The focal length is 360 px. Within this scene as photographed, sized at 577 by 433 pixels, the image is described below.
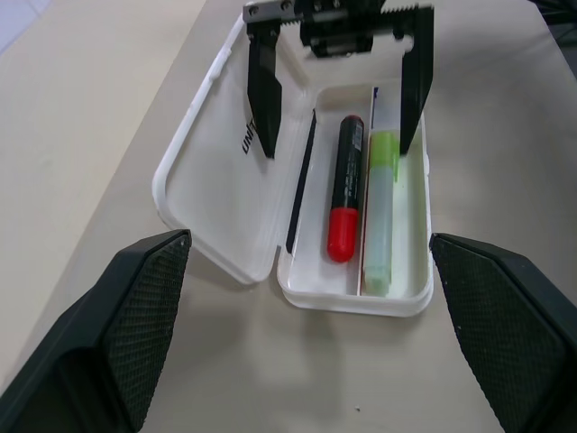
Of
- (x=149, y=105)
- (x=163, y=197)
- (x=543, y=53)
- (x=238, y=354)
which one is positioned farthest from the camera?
(x=149, y=105)

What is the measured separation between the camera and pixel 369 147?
10.37 inches

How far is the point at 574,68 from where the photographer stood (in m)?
0.28

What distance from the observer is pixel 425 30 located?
192 millimetres

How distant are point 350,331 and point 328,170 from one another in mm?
123

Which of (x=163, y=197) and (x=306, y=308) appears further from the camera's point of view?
(x=306, y=308)

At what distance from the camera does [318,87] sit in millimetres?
328

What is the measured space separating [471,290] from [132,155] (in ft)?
1.20

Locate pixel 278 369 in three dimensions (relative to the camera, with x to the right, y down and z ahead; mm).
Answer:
(-5, 86, 201)

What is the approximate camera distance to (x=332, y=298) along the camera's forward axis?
20.2cm

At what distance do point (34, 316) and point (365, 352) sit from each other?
0.841 ft

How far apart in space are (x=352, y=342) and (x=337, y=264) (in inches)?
1.91

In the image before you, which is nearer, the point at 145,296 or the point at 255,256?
the point at 145,296

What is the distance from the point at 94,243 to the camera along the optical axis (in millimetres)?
310

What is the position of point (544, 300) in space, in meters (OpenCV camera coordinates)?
(0.046, 0.015, 0.063)

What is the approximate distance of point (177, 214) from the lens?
162 millimetres

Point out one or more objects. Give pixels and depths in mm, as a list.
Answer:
- lime cap [383,149]: 250 mm

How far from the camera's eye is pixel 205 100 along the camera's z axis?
7.37 inches
